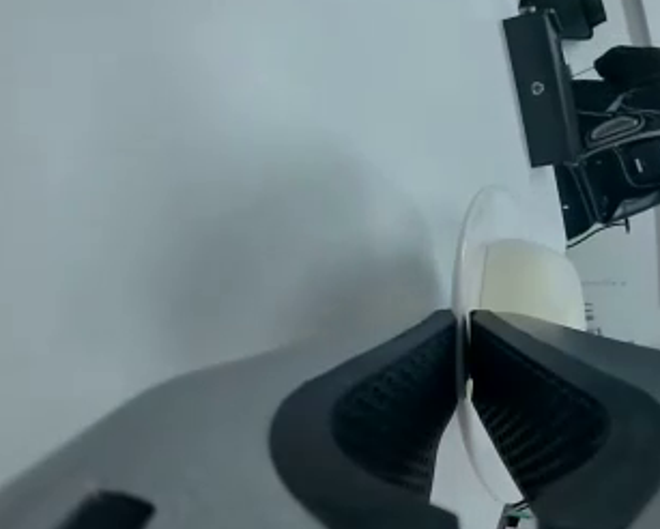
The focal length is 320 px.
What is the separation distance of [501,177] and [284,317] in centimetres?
28.8

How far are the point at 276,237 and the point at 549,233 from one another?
52.1 cm

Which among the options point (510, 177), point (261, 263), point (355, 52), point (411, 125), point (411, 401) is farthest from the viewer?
point (510, 177)

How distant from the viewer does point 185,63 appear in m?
0.099

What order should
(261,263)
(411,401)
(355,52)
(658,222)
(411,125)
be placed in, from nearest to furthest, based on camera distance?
(411,401), (261,263), (355,52), (411,125), (658,222)

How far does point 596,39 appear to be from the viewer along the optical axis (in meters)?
1.460

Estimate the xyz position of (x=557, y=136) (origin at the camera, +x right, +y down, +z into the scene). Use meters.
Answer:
(0.312, -0.167, 0.351)

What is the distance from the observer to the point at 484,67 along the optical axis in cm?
28.1

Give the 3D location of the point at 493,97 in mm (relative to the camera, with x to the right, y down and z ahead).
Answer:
(174, -182, 296)

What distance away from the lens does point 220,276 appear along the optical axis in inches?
4.61

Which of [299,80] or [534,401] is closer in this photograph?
[534,401]

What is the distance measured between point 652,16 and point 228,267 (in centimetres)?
294.3

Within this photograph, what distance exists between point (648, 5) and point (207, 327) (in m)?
2.973

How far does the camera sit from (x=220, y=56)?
0.348ft

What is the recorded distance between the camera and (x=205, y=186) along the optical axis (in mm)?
111

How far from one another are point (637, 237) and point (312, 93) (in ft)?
10.426

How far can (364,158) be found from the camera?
0.534ft

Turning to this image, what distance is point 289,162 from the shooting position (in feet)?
0.436

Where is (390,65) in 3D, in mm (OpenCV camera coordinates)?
(30, -119, 173)

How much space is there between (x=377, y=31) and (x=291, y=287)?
0.151m

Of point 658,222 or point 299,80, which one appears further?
point 658,222

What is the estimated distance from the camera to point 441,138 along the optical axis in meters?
0.220

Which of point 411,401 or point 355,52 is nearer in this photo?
point 411,401
